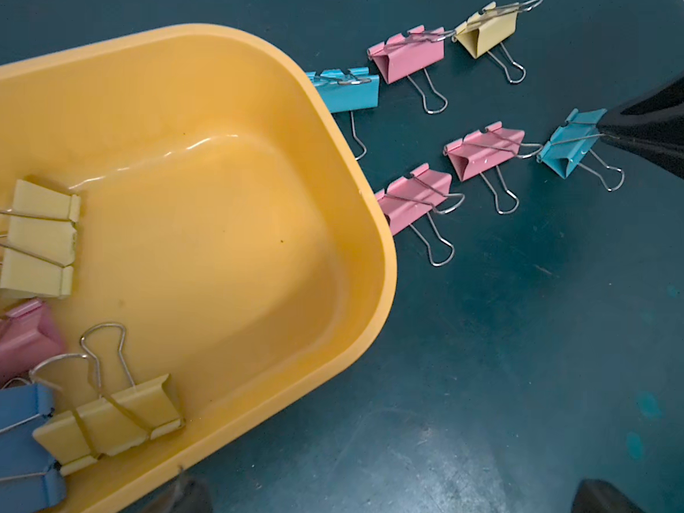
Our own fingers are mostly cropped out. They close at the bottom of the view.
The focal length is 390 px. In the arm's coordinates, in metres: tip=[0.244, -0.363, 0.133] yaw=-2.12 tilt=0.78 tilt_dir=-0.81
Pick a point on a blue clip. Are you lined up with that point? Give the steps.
Blue clip: pixel (8, 458)
Where the gripper would land if lowered straight down: (336, 447)
Offset right in the picture ≈ -0.138 m
Offset up in the picture ≈ 0.002 m
Picture right, in the arm's axes = (cos(yaw), sin(yaw)) = (cos(-2.12), sin(-2.12)) = (-0.522, -0.853)
Picture up, in the arm's axes = (-sin(yaw), cos(yaw)) = (0.853, -0.522)
Move = offset right × picture right + offset up × picture up = -0.138 × (-0.522, -0.853) + 0.002 × (0.853, -0.522) = (0.074, 0.117) m
Goal = tip + move = (0.244, -0.363) + (0.074, 0.117) = (0.318, -0.246) m
Length of the move = √(0.074² + 0.117²) = 0.138 m
Lined up (within 0.02 m)? 0.138 ≥ 0.02, so no
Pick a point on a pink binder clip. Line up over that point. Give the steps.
Pink binder clip: pixel (408, 52)
Where the gripper would land if lowered straight down: (336, 447)
Offset right in the picture ≈ 0.040 m
Offset up in the picture ≈ 0.240 m
Picture right, in the arm's axes = (cos(yaw), sin(yaw)) = (cos(-2.12), sin(-2.12)) = (-0.522, -0.853)
Picture up, in the arm's axes = (-sin(yaw), cos(yaw)) = (0.853, -0.522)
Move = offset right × picture right + offset up × picture up = 0.040 × (-0.522, -0.853) + 0.240 × (0.853, -0.522) = (0.184, -0.159) m
Goal = tip + move = (0.244, -0.363) + (0.184, -0.159) = (0.428, -0.522) m
Length of the move = √(0.184² + (-0.159)²) = 0.243 m
Already lined up (within 0.02 m)? 0.243 ≥ 0.02, so no
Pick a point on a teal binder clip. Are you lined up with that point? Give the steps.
Teal binder clip: pixel (346, 88)
Where the gripper would land if lowered straight down: (336, 447)
Offset right in the picture ≈ -0.002 m
Offset up in the picture ≈ 0.203 m
Picture right, in the arm's axes = (cos(yaw), sin(yaw)) = (cos(-2.12), sin(-2.12)) = (-0.522, -0.853)
Picture up, in the arm's axes = (-sin(yaw), cos(yaw)) = (0.853, -0.522)
Move = offset right × picture right + offset up × picture up = -0.002 × (-0.522, -0.853) + 0.203 × (0.853, -0.522) = (0.174, -0.104) m
Goal = tip + move = (0.244, -0.363) + (0.174, -0.104) = (0.418, -0.467) m
Length of the move = √(0.174² + (-0.104)²) = 0.203 m
Lined up (within 0.02 m)? 0.203 ≥ 0.02, so no
